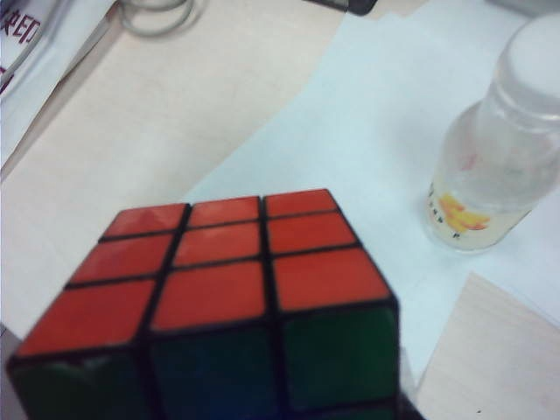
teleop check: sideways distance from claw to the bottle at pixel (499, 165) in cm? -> right by 11
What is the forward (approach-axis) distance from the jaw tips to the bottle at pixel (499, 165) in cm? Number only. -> 12
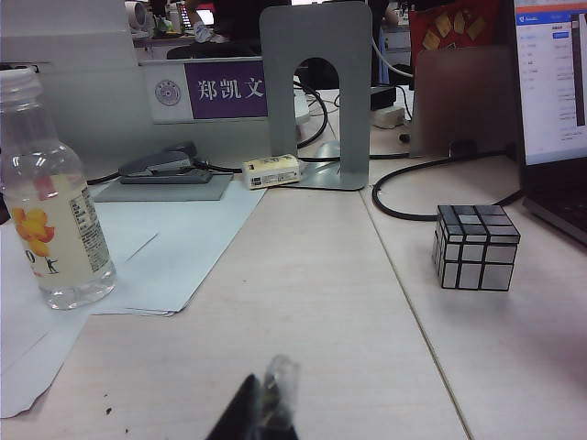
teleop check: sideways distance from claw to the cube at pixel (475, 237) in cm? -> right by 15
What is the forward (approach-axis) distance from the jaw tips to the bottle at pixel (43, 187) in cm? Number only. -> 23
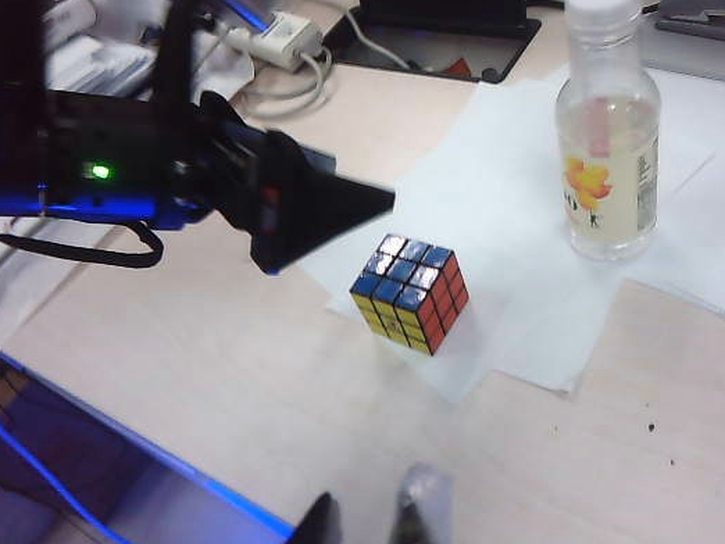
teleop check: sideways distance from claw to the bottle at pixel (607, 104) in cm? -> right by 11
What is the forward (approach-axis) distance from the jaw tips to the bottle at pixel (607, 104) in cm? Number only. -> 31
